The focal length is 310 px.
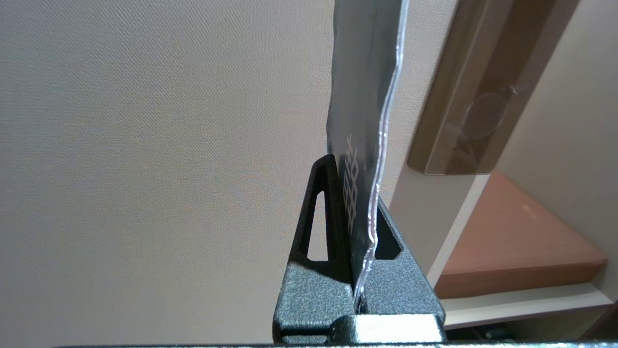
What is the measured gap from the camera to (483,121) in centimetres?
23.9

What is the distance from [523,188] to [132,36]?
1100 millimetres

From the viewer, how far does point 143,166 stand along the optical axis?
216 millimetres

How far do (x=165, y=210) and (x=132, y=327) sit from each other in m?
0.141

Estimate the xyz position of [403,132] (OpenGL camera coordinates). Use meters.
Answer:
(0.074, 0.036, -0.249)

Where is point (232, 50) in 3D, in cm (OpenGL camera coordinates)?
(-4.7, 7.8, -19.2)

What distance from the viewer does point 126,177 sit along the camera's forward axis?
217 millimetres

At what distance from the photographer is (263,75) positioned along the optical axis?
0.203 meters

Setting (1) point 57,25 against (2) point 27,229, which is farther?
(2) point 27,229

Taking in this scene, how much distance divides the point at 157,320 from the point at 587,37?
1103 millimetres

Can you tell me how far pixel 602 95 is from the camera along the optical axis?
2.508 ft

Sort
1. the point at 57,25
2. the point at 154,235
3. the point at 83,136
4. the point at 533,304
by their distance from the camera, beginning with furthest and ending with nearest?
1. the point at 533,304
2. the point at 154,235
3. the point at 83,136
4. the point at 57,25

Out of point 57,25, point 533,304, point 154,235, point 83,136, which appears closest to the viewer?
point 57,25

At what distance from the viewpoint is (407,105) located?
0.236 metres

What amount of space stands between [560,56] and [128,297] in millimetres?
1118

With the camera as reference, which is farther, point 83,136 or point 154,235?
point 154,235

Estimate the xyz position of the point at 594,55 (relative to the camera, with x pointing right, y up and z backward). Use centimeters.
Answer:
(71.3, 30.6, -78.3)

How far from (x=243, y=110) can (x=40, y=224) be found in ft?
0.539

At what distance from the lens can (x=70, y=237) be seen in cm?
23.0

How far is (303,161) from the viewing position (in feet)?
0.796

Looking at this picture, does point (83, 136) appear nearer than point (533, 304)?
Yes

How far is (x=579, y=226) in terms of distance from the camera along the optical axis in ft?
2.652

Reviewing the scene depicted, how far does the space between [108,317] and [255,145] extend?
21.1 cm
